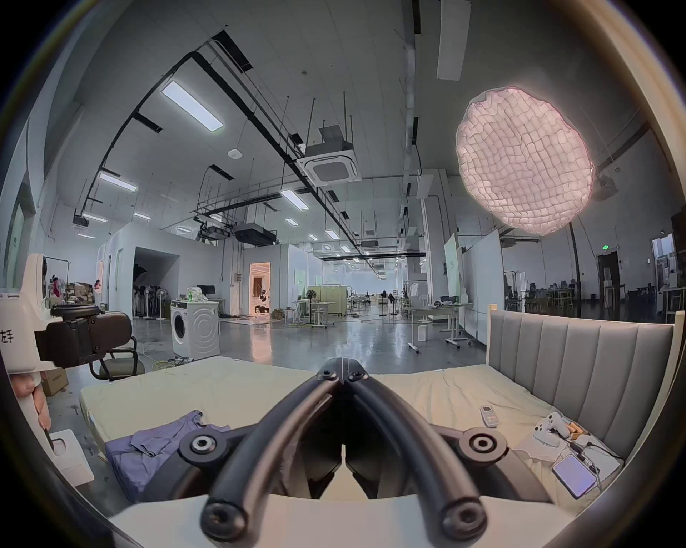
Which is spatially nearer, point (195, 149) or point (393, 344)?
point (393, 344)

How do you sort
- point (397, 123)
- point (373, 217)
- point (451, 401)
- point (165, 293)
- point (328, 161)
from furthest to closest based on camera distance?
point (373, 217) → point (165, 293) → point (397, 123) → point (328, 161) → point (451, 401)

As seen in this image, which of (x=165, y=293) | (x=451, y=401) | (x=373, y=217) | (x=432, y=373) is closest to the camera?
(x=451, y=401)

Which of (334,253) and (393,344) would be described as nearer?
(393,344)

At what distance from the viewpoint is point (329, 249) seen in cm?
804.3

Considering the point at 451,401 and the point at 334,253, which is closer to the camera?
the point at 451,401

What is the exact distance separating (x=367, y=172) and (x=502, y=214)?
616.3 cm

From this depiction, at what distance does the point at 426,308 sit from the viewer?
10.207 ft

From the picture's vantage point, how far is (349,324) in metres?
6.197

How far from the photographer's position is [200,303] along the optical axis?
2352mm

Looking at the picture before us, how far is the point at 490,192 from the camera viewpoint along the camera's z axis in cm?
95.9

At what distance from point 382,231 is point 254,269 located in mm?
5383

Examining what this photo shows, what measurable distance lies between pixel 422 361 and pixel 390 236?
6.018 m

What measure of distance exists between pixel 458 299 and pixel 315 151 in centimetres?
376.1

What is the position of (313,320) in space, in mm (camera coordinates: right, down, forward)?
(-902, 1433, 6082)

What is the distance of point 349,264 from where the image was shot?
25.561ft

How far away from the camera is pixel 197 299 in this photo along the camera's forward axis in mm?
2388

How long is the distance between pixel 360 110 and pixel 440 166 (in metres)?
3.510

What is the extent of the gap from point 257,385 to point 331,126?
551.6 centimetres

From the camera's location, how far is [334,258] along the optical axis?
768.2 cm

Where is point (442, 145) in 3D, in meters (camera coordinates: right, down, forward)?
(2.864, -3.726, 4.636)

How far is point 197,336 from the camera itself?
7.359 feet

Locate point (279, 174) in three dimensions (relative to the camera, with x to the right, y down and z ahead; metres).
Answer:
(-2.085, -3.248, 5.894)
